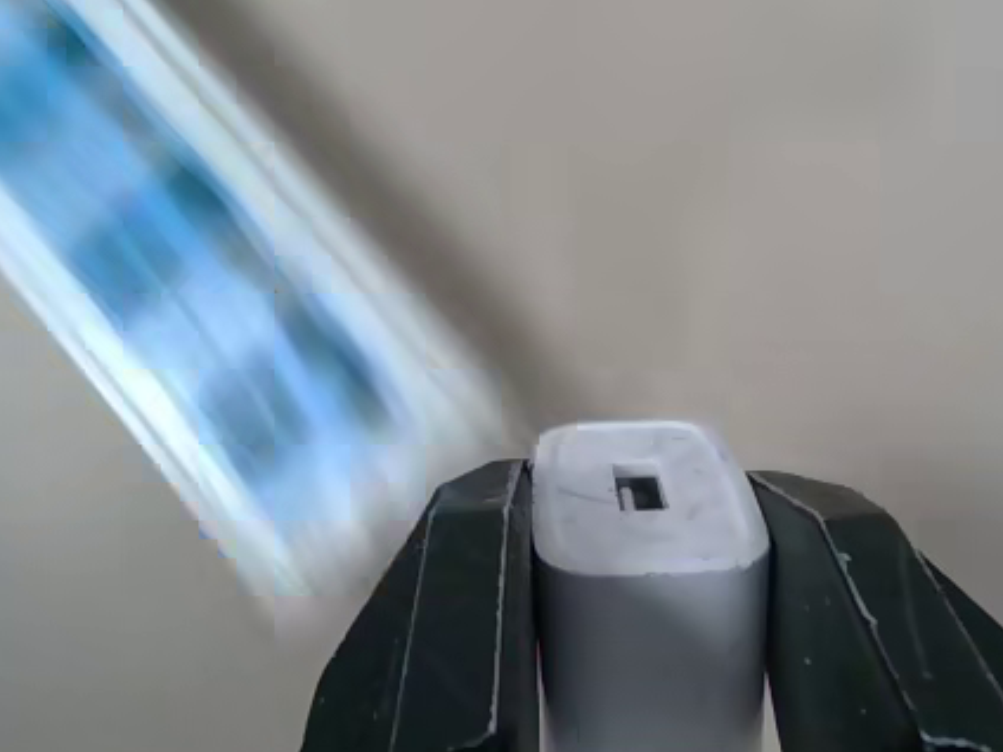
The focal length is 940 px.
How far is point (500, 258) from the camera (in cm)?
19.0
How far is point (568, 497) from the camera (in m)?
0.092
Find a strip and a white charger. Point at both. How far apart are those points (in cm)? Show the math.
Strip: at (131, 242), depth ≈ 17.2 cm
White charger: at (642, 623), depth ≈ 8.3 cm
Gap across the image ≈ 10.0 cm
Depth gap = 17.2 - 8.3 = 8.9 cm
Straight-line distance = √(gap across the image² + depth gap²) = √(10.0² + 8.9²) = 13.4 cm
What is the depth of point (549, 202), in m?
0.191
